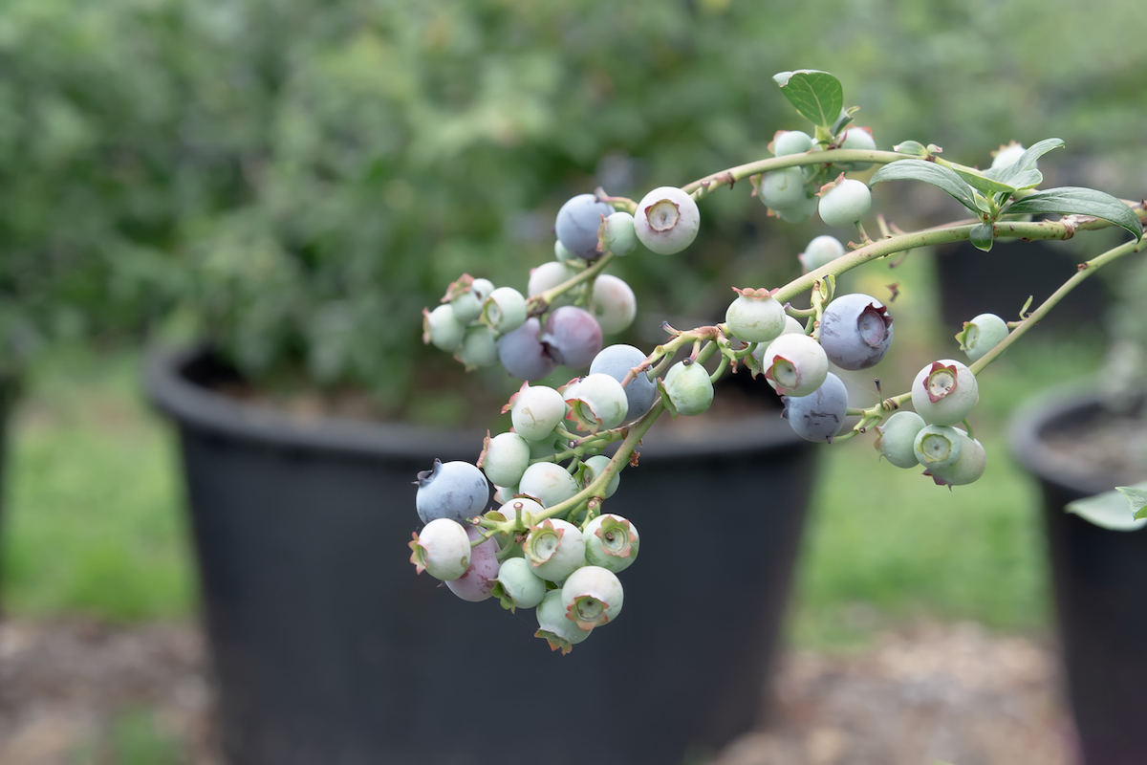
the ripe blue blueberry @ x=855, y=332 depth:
0.33 m
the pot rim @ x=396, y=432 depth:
0.85 m
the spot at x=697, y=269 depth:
1.11 m
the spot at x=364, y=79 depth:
0.93 m
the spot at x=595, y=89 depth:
1.00 m
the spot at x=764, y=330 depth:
0.32 m
